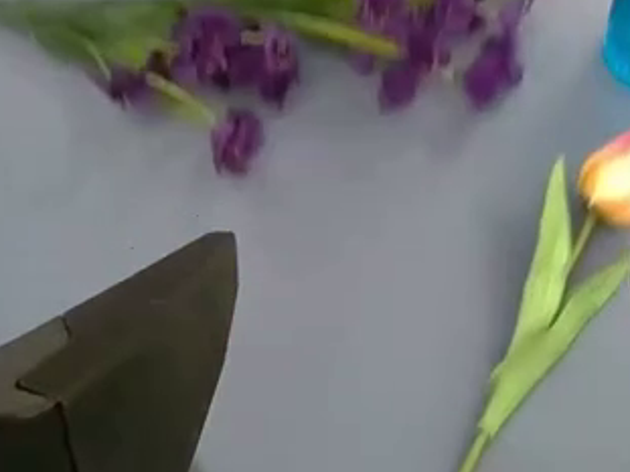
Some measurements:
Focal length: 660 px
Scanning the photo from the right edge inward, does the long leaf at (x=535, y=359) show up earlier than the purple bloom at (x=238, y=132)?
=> Yes.
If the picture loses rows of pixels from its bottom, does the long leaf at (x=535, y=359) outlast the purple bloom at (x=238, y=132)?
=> No.
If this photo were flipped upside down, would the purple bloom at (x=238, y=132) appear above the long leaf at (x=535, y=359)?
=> No.
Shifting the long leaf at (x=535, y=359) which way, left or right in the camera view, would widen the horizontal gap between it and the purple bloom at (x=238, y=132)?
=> Right.
